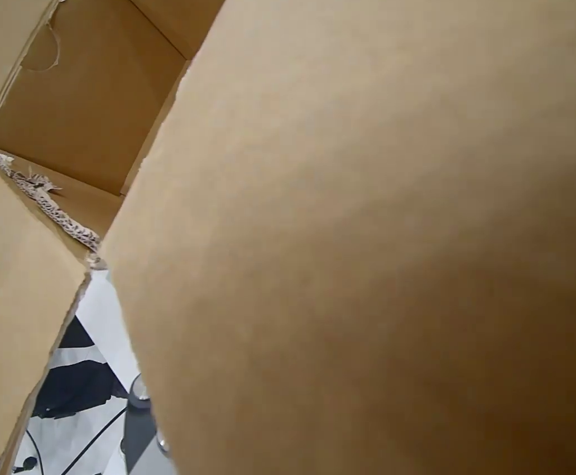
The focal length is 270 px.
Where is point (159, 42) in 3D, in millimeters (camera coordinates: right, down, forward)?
(-171, -257, 340)

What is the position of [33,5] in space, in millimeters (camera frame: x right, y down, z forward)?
(-266, -241, 245)

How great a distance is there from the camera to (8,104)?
0.854 feet

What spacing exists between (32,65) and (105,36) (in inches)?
3.36

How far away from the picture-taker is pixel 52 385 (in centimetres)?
81.5

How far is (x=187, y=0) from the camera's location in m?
0.258

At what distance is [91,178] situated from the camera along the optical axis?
0.349 meters

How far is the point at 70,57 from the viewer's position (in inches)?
11.05

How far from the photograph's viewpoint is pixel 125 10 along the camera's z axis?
0.298 metres

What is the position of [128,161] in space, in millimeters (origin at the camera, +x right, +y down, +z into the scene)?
(-226, -106, 375)

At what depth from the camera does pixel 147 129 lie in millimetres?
376

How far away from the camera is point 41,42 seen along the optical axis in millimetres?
258

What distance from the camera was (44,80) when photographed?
10.77 inches
